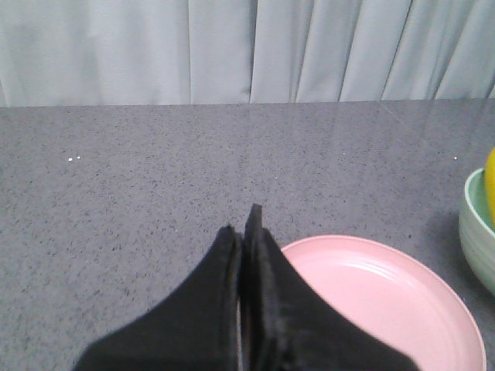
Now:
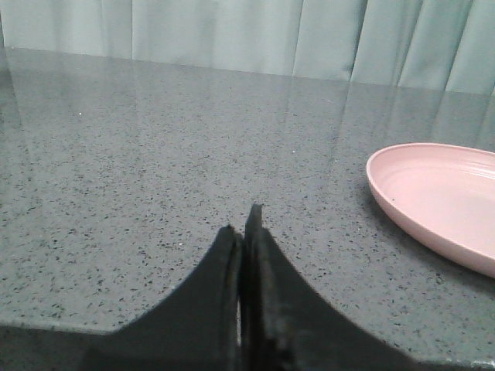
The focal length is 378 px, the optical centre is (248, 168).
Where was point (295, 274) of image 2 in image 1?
on the gripper
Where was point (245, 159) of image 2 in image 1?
[137, 289]
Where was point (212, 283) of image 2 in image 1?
on the gripper
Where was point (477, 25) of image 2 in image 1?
[364, 38]
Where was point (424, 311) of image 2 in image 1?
out of view
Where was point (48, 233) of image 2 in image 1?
out of view
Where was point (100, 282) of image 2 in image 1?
out of view
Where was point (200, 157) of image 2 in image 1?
[88, 299]
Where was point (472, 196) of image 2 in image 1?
[347, 300]
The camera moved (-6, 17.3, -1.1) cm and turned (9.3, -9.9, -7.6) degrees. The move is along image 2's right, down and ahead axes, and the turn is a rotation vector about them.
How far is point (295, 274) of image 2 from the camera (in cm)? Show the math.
Match in image 1: it moves with the camera, so can't triangulate
Depth by eye ≈ 8.9 cm
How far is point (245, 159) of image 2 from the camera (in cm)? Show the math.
Match in image 1: (137, 289)
Lens distortion: small
Corrected for the turn = (137, 289) rotated by (-9.3, 9.9, 7.6) degrees = (181, 342)
Parallax in y = 342 − 159 = 183 px
Pixels from centre = 342 − 168 = 174 px
Depth = (focal length × move down − pixels from centre × move ahead) / parallax = (378 × 17.3 − 174 × (-1.1)) / 183 = (6539.4 − (-191.4)) / 183 = 6730.8 / 183 = 36.8 cm
